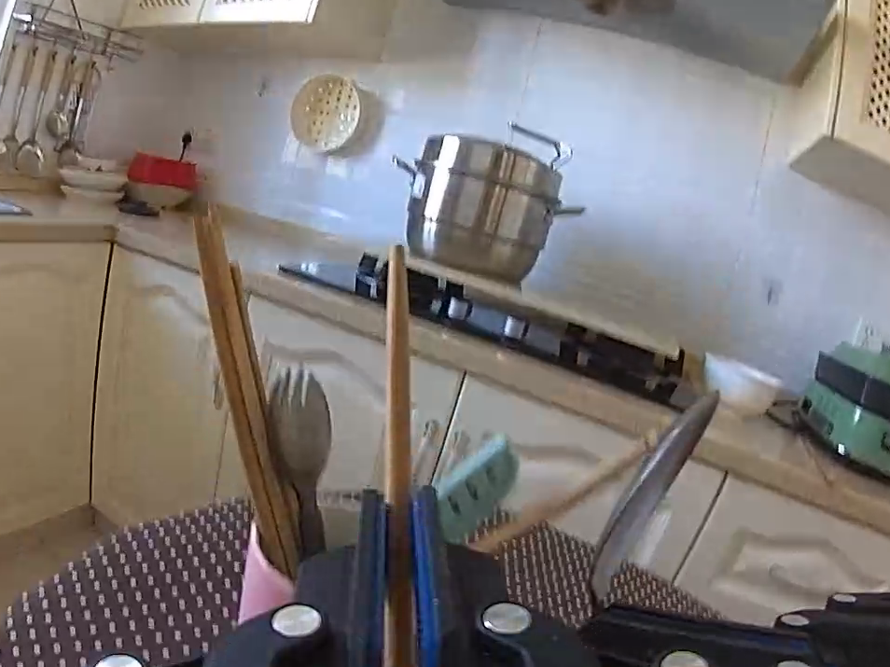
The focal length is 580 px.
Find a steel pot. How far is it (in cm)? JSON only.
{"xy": [482, 203], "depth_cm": 98.6}
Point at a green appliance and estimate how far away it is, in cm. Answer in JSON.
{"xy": [877, 414], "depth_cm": 67.5}
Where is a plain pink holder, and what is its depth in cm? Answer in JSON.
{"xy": [265, 587], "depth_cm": 21.0}
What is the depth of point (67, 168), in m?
1.359
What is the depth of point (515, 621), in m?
0.076
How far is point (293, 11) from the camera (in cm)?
114.3
